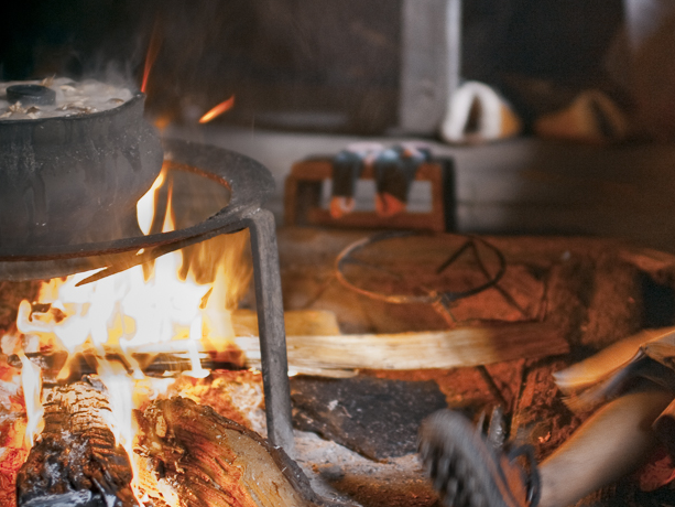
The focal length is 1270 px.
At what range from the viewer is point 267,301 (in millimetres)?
2807

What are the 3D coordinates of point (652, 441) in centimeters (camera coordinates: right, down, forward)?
(65, 39, 260)

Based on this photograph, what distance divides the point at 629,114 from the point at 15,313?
10.9 ft

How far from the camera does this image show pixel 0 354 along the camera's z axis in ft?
10.4

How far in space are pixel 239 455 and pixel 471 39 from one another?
4661 millimetres

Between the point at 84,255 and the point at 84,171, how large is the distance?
18 centimetres

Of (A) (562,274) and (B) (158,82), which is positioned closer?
(A) (562,274)

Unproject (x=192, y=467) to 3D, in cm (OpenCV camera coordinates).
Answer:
(-30, 45, 269)

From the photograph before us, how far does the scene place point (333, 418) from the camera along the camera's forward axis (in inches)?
126

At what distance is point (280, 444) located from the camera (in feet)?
9.30

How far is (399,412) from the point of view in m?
3.25

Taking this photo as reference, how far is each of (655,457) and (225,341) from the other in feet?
3.96

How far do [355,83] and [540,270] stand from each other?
3.02 meters

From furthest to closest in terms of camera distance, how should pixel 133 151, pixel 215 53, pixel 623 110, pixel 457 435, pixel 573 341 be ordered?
pixel 215 53 → pixel 623 110 → pixel 573 341 → pixel 133 151 → pixel 457 435

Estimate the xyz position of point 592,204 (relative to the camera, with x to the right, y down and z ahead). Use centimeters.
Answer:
(99, -19, 489)

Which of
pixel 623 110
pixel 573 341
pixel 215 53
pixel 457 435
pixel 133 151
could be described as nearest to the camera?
pixel 457 435

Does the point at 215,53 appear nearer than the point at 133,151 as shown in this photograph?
No

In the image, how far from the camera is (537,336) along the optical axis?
361 cm

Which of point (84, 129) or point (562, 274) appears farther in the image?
point (562, 274)

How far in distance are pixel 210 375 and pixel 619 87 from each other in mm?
3698

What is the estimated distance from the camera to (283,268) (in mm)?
4395

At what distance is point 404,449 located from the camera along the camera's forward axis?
310cm

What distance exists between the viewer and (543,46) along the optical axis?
22.6 feet
